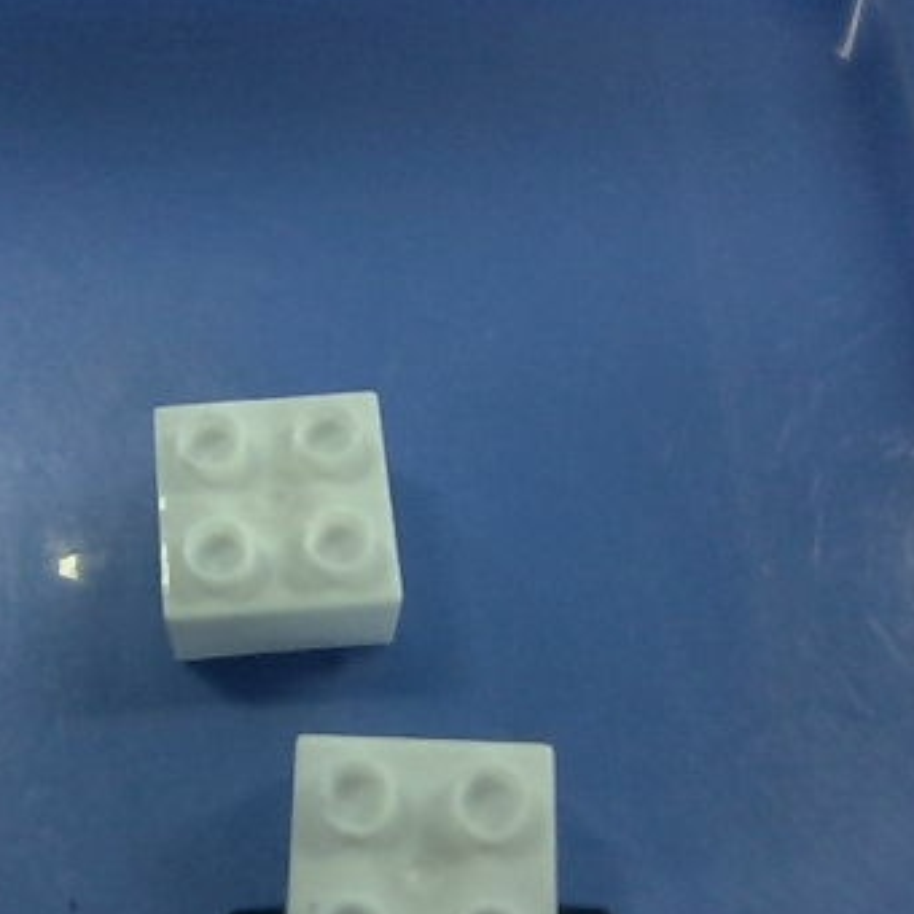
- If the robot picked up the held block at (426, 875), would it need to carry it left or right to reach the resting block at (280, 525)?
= left
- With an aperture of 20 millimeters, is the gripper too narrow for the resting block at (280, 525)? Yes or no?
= yes
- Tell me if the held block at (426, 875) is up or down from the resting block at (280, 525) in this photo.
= down
